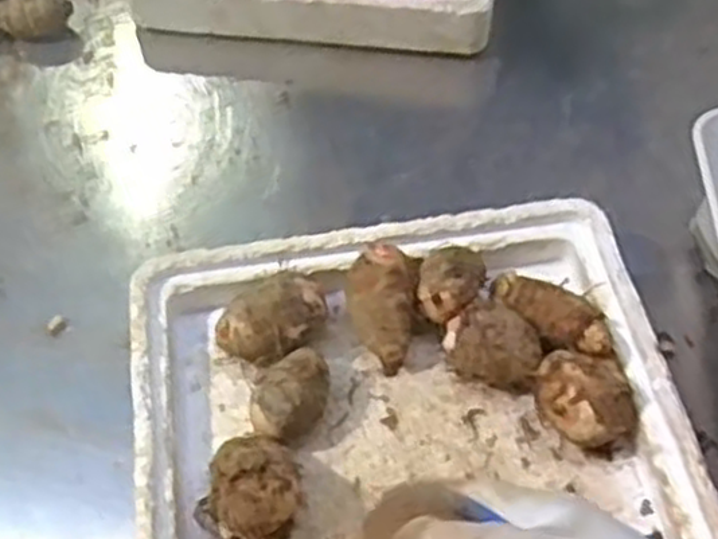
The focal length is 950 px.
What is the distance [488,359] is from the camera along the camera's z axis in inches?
21.41

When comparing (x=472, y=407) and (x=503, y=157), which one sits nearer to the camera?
(x=472, y=407)

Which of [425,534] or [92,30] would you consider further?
[92,30]

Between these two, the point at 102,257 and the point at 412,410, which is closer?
the point at 412,410

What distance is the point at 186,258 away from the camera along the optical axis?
0.591 metres

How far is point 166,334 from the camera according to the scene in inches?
22.27

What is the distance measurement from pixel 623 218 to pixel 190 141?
0.321 m

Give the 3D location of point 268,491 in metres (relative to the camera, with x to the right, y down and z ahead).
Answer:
(-0.047, 0.114, 0.491)

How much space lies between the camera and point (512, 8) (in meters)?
0.799

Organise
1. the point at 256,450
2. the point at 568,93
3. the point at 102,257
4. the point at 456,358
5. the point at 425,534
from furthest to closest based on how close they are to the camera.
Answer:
the point at 568,93, the point at 102,257, the point at 456,358, the point at 256,450, the point at 425,534

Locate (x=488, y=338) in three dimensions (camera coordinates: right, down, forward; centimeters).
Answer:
(7.3, 3.9, 54.5)

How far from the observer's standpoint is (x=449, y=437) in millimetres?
551

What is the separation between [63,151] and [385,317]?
311mm

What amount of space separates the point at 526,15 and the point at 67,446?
501 mm

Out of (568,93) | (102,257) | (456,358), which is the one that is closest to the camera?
(456,358)

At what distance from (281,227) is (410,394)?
165 millimetres

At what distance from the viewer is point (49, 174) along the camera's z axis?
705mm

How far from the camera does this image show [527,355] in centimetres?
54.7

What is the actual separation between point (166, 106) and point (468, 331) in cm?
32.8

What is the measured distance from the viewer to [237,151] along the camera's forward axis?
71.2cm

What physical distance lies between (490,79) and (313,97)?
0.457 feet

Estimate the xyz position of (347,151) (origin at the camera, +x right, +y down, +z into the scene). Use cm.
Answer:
(-0.9, -9.0, 71.9)

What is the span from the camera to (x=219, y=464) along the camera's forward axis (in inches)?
19.68
